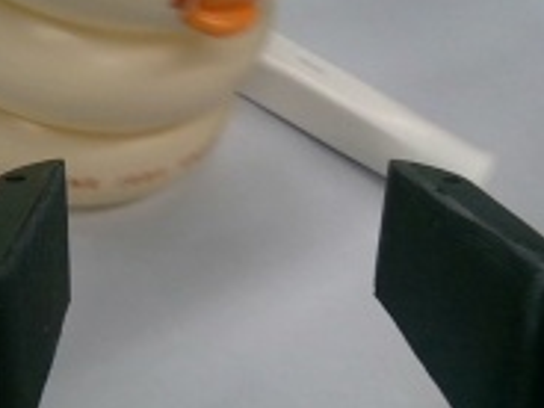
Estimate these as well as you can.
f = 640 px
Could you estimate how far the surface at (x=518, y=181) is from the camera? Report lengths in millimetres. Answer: roughly 267mm
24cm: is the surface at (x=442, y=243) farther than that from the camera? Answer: no
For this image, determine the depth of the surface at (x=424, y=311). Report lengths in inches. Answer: roughly 4.0in
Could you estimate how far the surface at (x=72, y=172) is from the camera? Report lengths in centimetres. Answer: roughly 15.7cm
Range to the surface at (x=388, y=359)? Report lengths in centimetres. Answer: roughly 19.3cm
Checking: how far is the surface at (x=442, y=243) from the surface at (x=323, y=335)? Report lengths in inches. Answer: roughly 3.9in
